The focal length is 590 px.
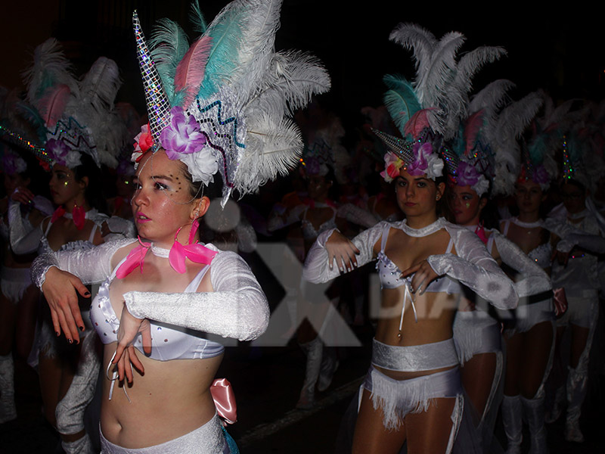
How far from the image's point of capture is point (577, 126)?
6.02m

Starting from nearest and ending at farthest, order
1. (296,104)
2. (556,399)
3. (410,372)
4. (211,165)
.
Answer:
(211,165) → (296,104) → (410,372) → (556,399)

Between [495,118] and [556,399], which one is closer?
[495,118]

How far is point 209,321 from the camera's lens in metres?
1.97

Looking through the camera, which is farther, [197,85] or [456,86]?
[456,86]

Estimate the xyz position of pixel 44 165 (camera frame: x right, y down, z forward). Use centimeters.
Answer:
(-200, -48, 454)

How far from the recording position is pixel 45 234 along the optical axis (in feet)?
14.9

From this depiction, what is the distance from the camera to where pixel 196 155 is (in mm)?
2303

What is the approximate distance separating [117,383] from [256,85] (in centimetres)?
136

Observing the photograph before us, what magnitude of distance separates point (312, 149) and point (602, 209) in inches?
133

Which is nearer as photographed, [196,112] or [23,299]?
[196,112]

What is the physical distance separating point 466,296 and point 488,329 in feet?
0.88

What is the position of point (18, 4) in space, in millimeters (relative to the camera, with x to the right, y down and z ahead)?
(-4703, -3688, 9651)

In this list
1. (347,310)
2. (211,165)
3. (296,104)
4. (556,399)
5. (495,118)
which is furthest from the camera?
(347,310)

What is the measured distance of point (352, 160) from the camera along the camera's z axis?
345 inches

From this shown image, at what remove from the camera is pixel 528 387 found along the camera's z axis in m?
4.54

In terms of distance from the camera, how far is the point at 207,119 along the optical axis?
235 cm

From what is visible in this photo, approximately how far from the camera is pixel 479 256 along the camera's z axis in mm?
3293

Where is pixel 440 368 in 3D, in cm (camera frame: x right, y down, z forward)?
(77, 79, 328)

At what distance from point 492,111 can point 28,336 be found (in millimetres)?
4103

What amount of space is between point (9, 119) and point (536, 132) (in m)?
4.62

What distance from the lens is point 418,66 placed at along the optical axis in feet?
13.0

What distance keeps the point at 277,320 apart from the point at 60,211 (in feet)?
15.1
